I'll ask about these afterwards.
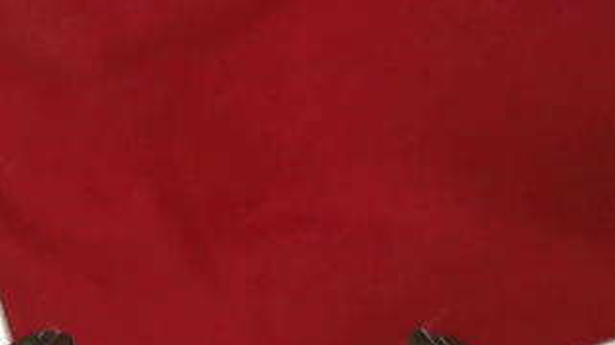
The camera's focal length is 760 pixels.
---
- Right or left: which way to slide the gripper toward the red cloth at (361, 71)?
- Right
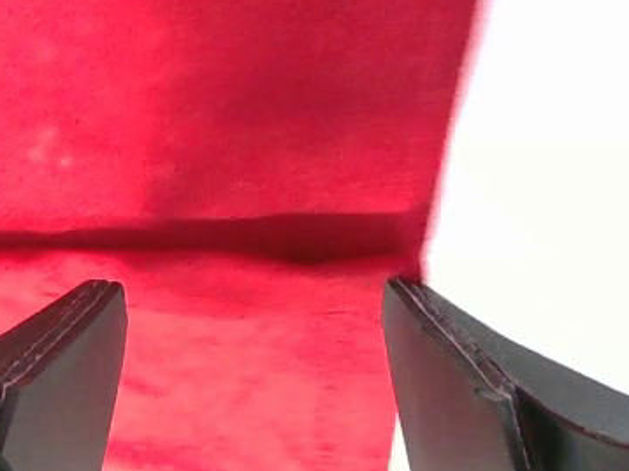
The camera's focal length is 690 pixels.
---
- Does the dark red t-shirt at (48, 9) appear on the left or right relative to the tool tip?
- Left
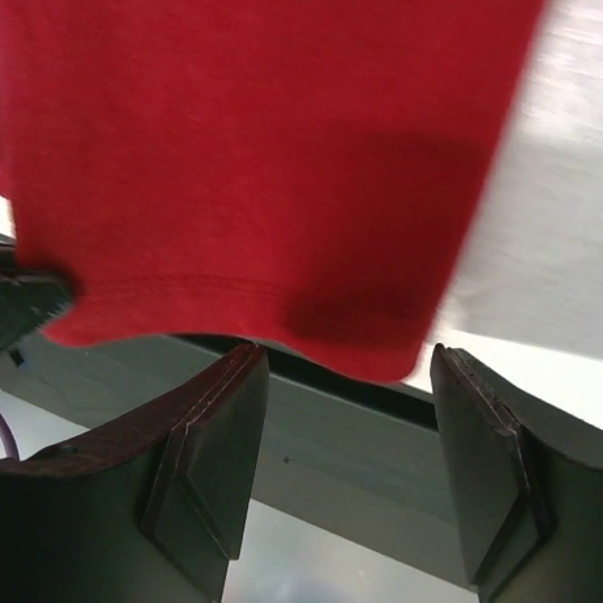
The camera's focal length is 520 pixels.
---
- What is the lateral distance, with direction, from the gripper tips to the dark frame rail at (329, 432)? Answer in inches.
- Left: 0.3 inches
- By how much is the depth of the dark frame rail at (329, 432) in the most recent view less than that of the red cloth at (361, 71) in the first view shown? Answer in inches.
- 1.8 inches
